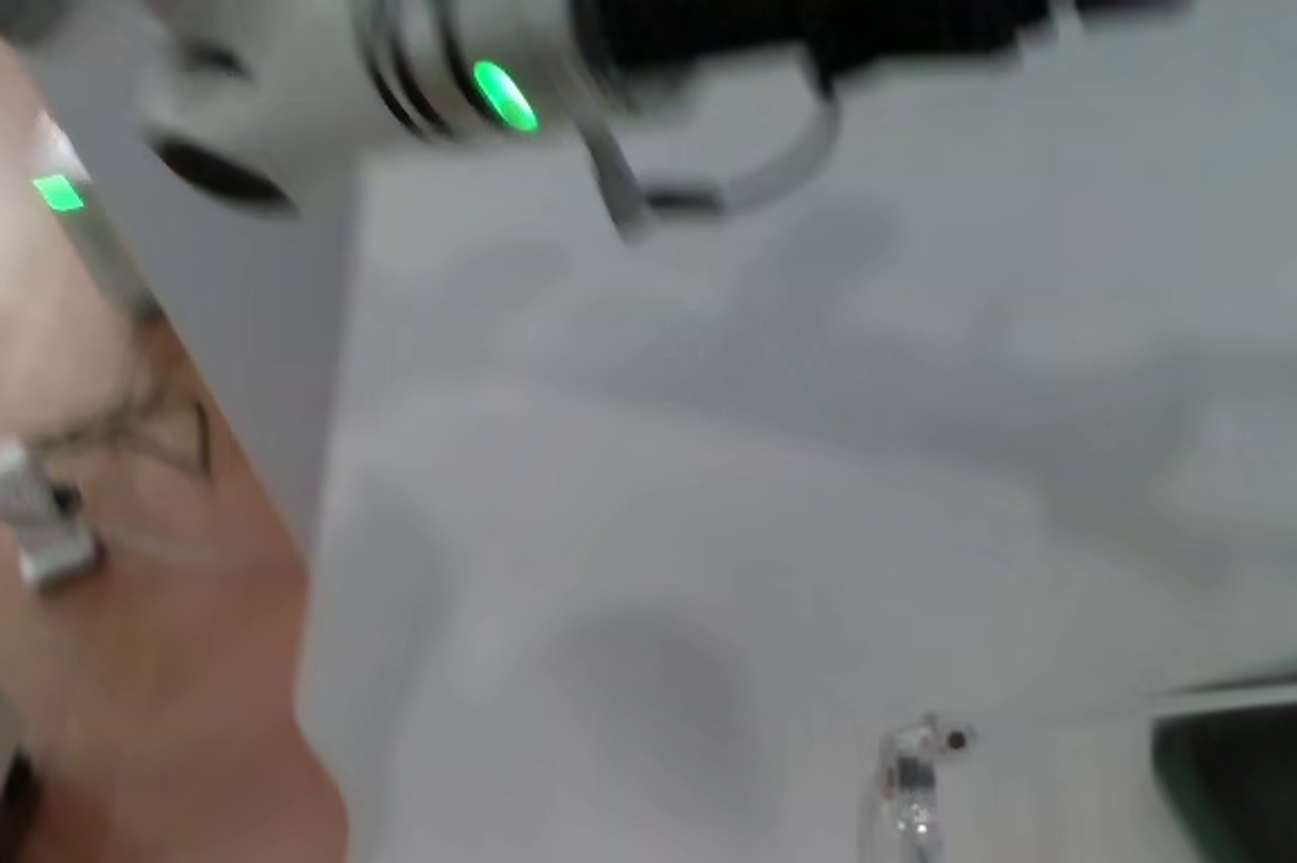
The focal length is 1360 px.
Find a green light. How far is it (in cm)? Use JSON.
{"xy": [509, 102], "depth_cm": 37.5}
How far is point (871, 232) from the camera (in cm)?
56.7
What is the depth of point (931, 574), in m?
0.421
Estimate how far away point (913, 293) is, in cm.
53.1
